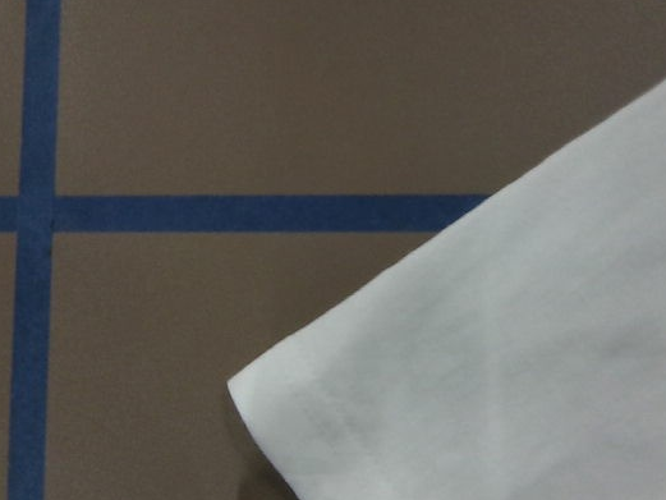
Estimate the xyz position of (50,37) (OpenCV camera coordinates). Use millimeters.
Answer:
(-78, -59, 161)

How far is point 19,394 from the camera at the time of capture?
0.157m

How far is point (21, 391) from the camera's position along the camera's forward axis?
157mm

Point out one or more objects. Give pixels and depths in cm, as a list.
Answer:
- outstretched cuff (341,420): 15.4 cm

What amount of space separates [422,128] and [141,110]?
0.076 m

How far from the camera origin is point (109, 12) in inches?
6.35

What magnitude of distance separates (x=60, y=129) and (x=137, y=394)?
0.075m

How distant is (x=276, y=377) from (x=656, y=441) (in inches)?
3.81

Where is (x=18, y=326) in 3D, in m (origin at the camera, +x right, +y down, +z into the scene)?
(-0.084, 0.021, 0.158)

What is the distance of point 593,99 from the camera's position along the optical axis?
0.517 ft

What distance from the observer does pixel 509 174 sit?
157 millimetres

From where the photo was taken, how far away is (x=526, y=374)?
6.06 inches

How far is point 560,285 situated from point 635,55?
64 mm

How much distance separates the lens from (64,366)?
157mm

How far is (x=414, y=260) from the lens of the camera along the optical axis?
0.154m
